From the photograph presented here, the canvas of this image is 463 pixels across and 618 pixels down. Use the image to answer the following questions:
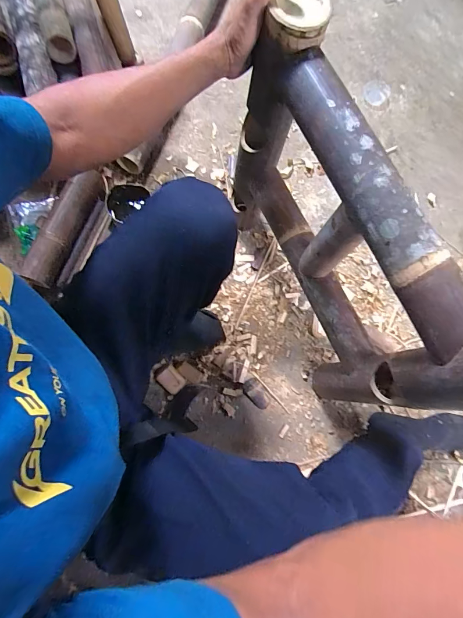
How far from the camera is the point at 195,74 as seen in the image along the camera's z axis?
0.417 meters

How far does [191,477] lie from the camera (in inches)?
17.66

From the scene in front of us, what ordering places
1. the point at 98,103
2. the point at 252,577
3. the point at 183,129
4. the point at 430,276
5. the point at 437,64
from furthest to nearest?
the point at 437,64, the point at 183,129, the point at 98,103, the point at 430,276, the point at 252,577

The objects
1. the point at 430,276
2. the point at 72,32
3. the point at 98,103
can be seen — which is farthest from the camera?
the point at 72,32

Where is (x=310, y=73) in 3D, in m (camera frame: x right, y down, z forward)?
(0.094, -0.282, 0.396)

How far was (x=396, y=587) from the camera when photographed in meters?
0.193

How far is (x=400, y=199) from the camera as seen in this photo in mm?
355

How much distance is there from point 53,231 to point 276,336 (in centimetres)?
55.9

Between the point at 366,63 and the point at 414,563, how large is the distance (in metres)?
1.263

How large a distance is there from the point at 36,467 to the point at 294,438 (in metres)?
0.601

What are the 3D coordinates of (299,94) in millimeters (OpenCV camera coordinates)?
(85, -269, 415)

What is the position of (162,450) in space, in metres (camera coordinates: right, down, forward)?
(-0.098, 0.201, 0.472)

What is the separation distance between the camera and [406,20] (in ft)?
3.488

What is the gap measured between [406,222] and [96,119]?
36.7 cm

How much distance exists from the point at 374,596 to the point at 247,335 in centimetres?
60.8

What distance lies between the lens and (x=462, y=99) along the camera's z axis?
3.290 feet

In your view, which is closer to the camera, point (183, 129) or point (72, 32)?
point (72, 32)

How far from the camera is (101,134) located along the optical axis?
15.52 inches

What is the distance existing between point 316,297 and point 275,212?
17.8cm

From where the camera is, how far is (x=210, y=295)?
80.1 centimetres

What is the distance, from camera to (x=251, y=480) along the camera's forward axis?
46.0cm

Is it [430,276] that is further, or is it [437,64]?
[437,64]

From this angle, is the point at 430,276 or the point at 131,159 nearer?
the point at 430,276
